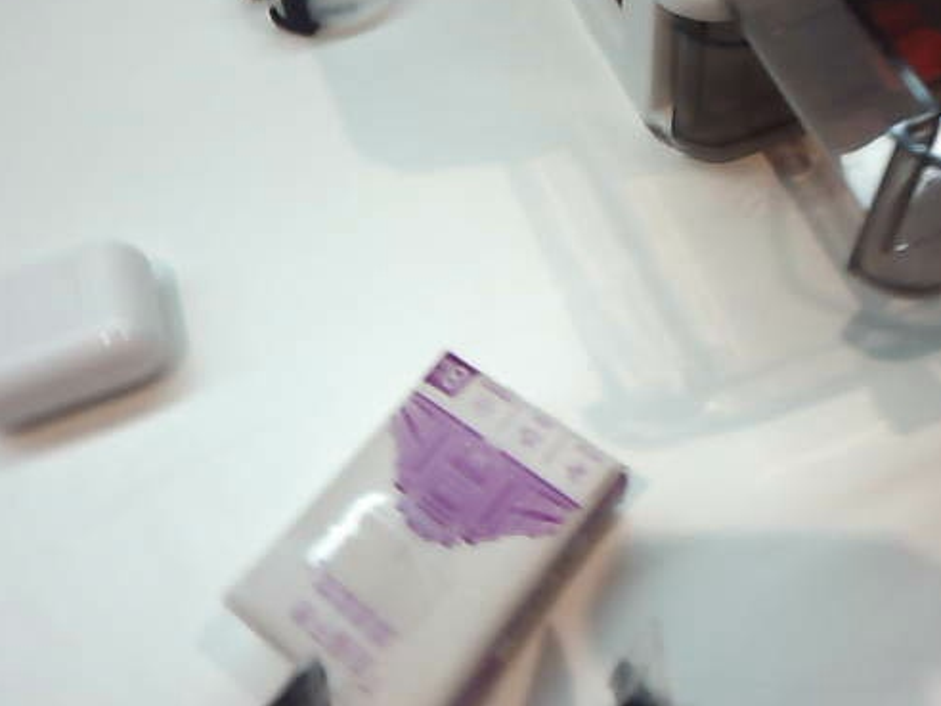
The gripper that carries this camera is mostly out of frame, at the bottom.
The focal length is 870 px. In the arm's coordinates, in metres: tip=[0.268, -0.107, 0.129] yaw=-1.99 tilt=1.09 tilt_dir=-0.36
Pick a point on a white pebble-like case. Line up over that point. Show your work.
White pebble-like case: pixel (62, 330)
Where the gripper would land: below the picture
Gap right in the picture: about -0.130 m
Gap up in the picture: about 0.105 m
Picture right, in the arm's axes = (cos(yaw), sin(yaw)) = (cos(-1.99), sin(-1.99)) = (-0.407, -0.913)
Picture up, in the arm's axes = (-sin(yaw), cos(yaw)) = (0.913, -0.407)
Move = gap right * picture right + gap up * picture up = -0.130 * (-0.407, -0.913) + 0.105 * (0.913, -0.407) = (0.149, 0.076) m
Goal = tip + move = (0.268, -0.107) + (0.149, 0.076) = (0.417, -0.031) m
Distance to move = sqrt(0.149^2 + 0.076^2) = 0.167 m
Lined up before the move (within 0.02 m)? 0.167 >= 0.02, so no
